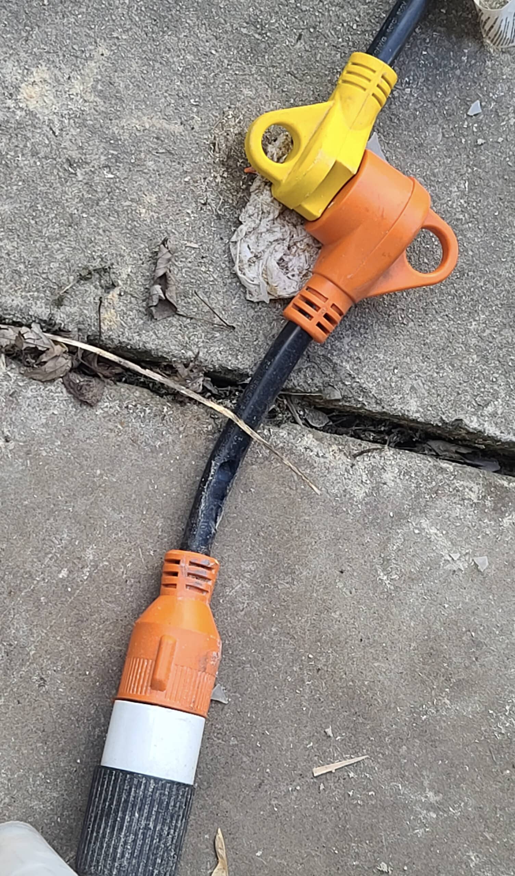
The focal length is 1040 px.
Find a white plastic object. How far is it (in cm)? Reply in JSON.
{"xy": [154, 742], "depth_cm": 54.5}
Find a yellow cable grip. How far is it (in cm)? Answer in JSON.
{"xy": [324, 138], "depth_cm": 58.0}
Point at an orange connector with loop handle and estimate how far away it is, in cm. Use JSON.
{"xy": [368, 246], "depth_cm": 58.5}
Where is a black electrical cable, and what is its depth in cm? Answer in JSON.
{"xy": [240, 438], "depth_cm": 60.5}
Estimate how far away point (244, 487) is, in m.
0.62
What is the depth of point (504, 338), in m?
0.65
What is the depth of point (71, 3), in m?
0.62
